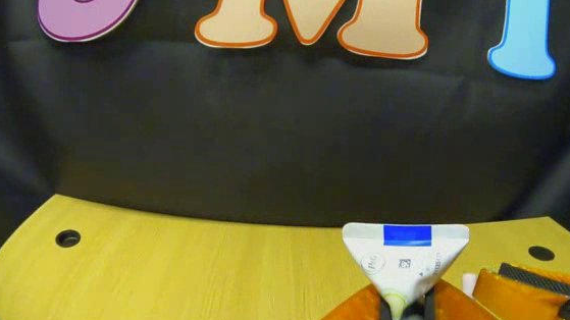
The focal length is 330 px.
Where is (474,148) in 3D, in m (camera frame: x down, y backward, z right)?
(-0.023, -0.507, 0.333)

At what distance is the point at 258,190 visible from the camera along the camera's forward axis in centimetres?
54.8

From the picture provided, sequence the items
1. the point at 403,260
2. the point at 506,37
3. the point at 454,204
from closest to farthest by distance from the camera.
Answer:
1. the point at 403,260
2. the point at 506,37
3. the point at 454,204

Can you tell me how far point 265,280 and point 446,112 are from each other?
41.5cm

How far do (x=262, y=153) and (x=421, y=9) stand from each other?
0.358 m

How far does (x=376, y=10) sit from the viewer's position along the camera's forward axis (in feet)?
1.411

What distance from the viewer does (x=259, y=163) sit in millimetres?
528

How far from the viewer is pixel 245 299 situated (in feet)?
1.361

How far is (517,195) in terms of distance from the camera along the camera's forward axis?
0.554m

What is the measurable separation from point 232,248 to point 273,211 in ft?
0.341

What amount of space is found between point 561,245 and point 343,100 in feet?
1.761

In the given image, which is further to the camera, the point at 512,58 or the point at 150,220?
the point at 150,220

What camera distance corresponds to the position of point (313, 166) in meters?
0.533

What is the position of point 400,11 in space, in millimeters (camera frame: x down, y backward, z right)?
(-259, -428, 158)

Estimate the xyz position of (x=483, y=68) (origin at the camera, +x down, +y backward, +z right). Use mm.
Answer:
(-179, -454, 324)

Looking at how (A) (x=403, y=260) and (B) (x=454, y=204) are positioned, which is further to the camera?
(B) (x=454, y=204)

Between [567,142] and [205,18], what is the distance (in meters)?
0.757

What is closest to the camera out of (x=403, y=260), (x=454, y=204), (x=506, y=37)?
(x=403, y=260)

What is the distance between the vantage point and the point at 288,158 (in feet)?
1.725

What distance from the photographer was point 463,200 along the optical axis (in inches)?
21.76

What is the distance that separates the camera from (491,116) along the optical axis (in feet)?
1.583

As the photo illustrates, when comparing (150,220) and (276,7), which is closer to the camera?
(276,7)

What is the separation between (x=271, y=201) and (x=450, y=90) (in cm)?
36.7
